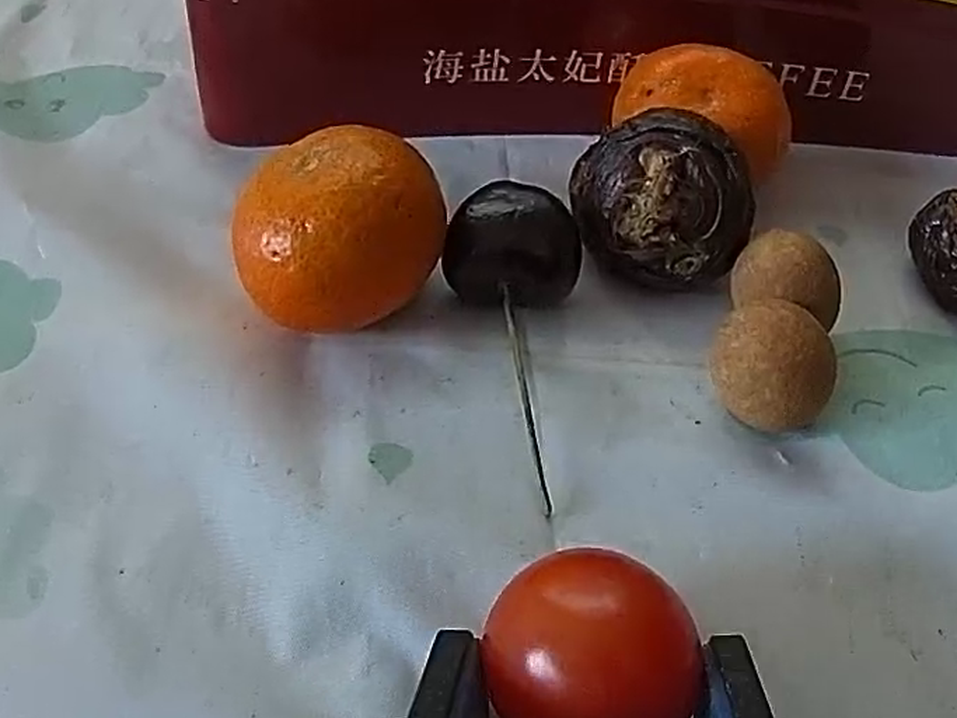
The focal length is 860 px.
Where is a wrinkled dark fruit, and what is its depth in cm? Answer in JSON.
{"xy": [662, 190], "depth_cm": 16.2}
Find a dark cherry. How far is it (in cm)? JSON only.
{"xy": [513, 233], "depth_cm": 16.3}
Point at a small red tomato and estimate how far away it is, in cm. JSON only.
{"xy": [591, 651], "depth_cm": 10.3}
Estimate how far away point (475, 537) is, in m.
0.143
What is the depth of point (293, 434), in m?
0.150
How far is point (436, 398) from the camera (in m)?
0.159
